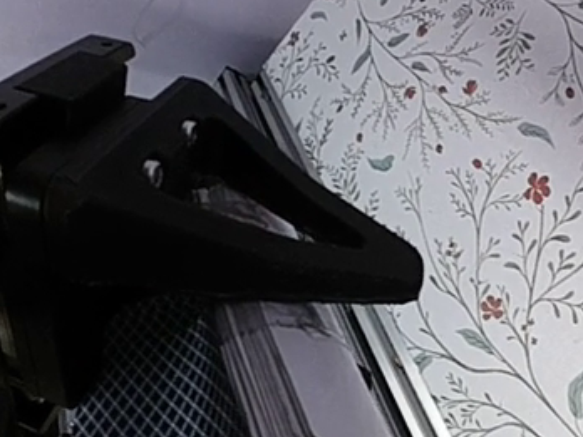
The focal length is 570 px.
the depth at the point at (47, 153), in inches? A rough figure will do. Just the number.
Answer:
4
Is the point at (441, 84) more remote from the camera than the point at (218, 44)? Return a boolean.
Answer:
False
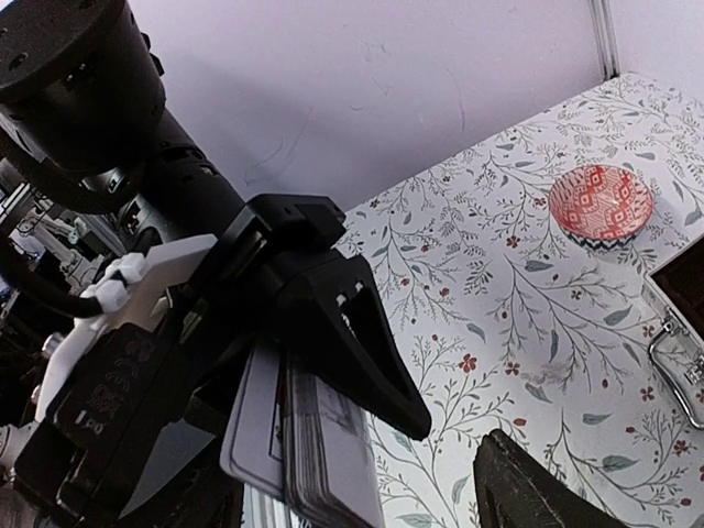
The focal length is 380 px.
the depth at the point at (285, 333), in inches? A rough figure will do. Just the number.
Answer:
5
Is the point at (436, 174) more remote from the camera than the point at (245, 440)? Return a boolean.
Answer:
True
